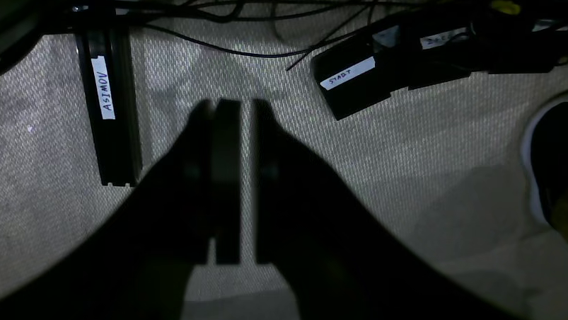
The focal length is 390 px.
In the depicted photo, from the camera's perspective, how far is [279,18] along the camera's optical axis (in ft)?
1.851

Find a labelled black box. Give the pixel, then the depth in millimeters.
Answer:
(352, 81), 582 millimeters

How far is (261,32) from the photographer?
57.5cm

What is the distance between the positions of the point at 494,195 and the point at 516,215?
8.6 cm

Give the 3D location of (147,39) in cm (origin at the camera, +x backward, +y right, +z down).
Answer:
(-54.7, -19.9, -17.5)

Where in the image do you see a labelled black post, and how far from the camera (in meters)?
[102,87], 0.554 meters

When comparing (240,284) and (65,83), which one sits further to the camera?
(240,284)

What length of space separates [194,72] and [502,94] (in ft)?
1.642

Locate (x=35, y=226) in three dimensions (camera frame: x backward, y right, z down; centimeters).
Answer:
(-70.4, -46.8, 12.4)

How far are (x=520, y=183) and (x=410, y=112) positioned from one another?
0.956 feet

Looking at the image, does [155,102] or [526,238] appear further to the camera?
[526,238]

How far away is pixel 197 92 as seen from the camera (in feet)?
1.963

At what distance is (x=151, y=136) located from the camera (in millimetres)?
634

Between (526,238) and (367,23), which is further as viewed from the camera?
(526,238)

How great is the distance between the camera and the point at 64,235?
724 mm

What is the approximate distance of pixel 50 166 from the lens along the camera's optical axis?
2.085ft

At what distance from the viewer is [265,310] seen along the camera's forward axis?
874mm

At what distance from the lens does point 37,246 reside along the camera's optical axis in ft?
2.404

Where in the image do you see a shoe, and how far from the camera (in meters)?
(564, 151), 0.660 meters

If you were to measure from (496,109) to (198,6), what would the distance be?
51.2 cm
